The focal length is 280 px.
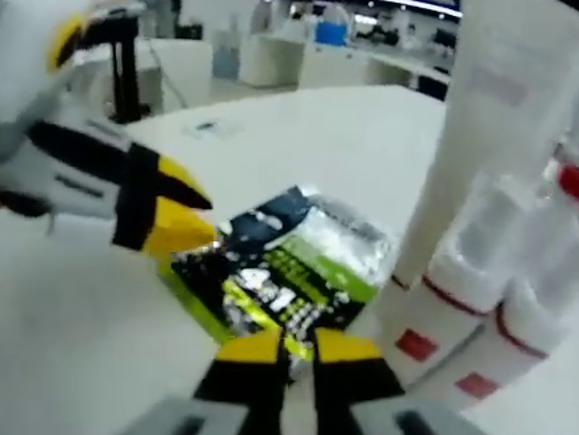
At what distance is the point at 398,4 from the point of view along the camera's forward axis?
3.748 meters

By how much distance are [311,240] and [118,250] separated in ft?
0.482

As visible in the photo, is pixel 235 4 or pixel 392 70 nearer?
pixel 392 70

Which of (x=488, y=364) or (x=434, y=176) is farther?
(x=434, y=176)

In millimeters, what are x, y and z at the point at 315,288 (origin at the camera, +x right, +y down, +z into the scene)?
(16, 45, 172)

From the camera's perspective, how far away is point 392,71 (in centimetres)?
236.3

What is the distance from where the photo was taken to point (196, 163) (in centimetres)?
28.6

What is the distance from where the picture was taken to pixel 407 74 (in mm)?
2527

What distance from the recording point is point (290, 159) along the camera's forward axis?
31.2 cm

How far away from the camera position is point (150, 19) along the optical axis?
9.843 feet

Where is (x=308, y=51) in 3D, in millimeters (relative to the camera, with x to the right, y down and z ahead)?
(183, -1671, 2457)

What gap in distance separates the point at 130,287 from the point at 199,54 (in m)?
1.956

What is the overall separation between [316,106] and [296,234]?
36.6cm

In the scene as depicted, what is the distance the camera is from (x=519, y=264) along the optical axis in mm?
61

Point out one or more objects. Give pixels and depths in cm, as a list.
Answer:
- tube [479, 143]: 8.5 cm

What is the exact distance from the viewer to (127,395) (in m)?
0.105

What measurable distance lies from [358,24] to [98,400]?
5693 millimetres

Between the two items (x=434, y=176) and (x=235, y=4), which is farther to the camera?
(x=235, y=4)
